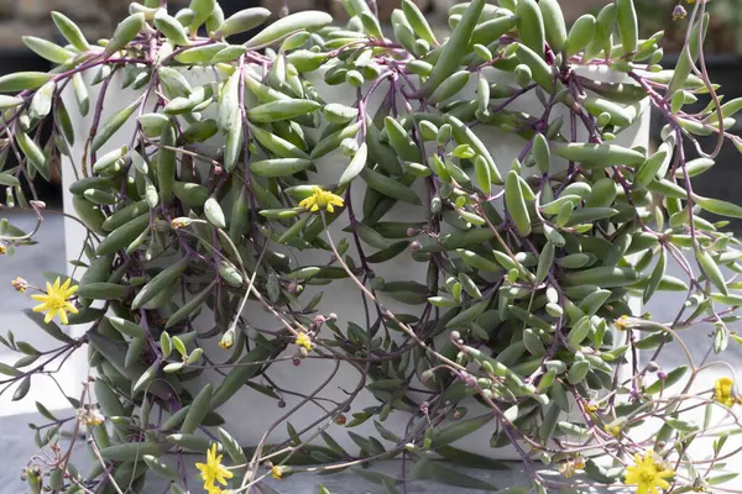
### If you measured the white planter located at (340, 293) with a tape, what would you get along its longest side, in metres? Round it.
roughly 0.20 metres

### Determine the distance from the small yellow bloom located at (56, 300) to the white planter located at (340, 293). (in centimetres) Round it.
roughly 9 centimetres

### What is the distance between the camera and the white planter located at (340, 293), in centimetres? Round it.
roughly 42 centimetres

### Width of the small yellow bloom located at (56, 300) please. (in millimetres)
roughly 15 millimetres

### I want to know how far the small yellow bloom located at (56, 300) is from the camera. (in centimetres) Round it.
roughly 37 centimetres

